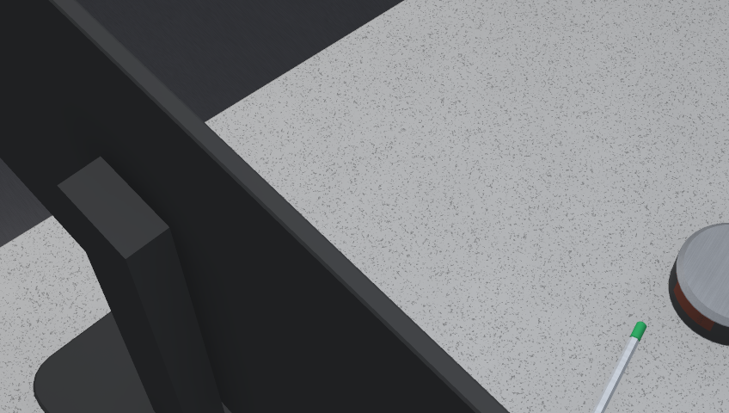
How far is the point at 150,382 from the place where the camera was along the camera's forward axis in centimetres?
69.3

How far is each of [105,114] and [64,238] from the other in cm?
37.6

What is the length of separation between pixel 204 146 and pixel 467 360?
1.372 feet

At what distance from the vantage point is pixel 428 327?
807 mm

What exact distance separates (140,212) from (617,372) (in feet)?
1.276

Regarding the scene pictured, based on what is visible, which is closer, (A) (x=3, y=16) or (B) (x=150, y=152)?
(B) (x=150, y=152)

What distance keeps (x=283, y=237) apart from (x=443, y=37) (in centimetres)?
57.7

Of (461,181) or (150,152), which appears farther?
(461,181)

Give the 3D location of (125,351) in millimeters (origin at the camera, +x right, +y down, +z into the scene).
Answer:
(-166, 100, 789)

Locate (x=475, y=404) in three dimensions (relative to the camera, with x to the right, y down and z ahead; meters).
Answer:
(0.035, 0.063, 0.360)

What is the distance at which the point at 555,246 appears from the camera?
0.841 m

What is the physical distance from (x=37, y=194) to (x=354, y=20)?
1.247 meters

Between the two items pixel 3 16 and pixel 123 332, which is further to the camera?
pixel 123 332

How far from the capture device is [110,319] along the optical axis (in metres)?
0.802

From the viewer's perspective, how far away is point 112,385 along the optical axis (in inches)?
30.51

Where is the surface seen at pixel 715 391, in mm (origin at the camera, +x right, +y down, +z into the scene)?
(240, 126, 777)

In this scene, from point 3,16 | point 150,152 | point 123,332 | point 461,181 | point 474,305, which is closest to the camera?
point 150,152

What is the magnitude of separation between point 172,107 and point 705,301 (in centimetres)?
47.4

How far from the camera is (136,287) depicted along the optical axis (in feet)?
1.765

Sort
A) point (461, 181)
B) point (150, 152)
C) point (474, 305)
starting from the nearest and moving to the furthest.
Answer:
point (150, 152), point (474, 305), point (461, 181)

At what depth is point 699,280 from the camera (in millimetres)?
784

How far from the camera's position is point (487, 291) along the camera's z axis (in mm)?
822

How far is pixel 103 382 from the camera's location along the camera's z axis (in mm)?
776
